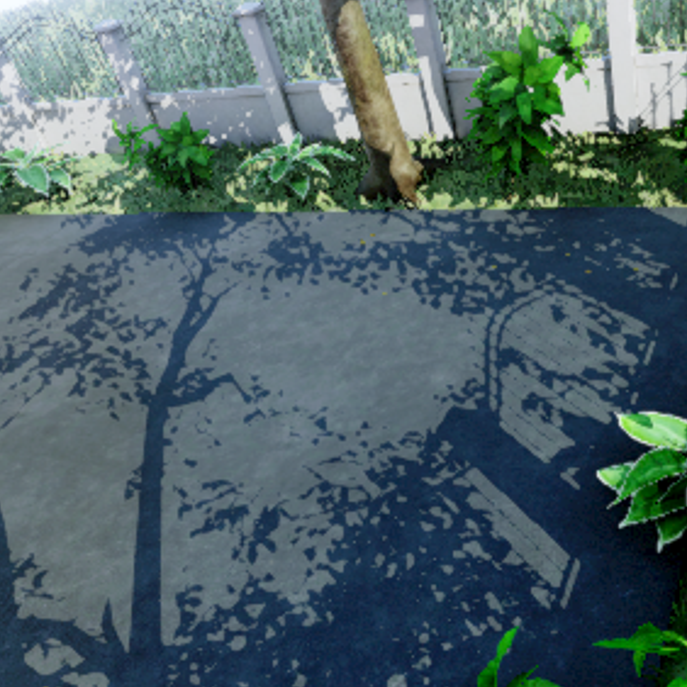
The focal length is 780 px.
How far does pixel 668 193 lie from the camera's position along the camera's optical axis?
421 inches

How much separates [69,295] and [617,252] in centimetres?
827

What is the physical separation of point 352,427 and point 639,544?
3.40 m

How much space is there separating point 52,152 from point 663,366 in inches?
624

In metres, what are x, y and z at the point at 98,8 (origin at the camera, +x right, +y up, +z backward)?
(-8.50, 12.23, -33.37)

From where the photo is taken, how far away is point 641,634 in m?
3.30

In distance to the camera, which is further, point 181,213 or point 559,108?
point 181,213

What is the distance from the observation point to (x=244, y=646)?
20.5ft

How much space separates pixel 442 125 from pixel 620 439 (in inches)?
347

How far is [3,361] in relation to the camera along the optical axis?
11.8m

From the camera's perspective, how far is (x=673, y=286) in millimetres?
8646

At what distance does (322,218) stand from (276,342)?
3.60 meters

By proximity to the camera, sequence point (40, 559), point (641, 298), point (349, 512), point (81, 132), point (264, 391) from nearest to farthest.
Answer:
1. point (349, 512)
2. point (40, 559)
3. point (641, 298)
4. point (264, 391)
5. point (81, 132)

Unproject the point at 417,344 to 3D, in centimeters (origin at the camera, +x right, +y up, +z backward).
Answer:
(92, -3, -920)

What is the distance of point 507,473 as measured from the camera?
6923 mm

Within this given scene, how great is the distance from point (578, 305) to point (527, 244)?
1.85 metres

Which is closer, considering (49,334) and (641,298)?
(641,298)

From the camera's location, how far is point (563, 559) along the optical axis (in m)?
5.90

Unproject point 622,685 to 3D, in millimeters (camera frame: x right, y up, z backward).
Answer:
(1884, -2329, -4833)

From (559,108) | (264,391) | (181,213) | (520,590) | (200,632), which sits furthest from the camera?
(181,213)

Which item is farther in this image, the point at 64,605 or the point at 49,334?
the point at 49,334

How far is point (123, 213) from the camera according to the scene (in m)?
15.8

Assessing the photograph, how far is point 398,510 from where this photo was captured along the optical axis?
275 inches
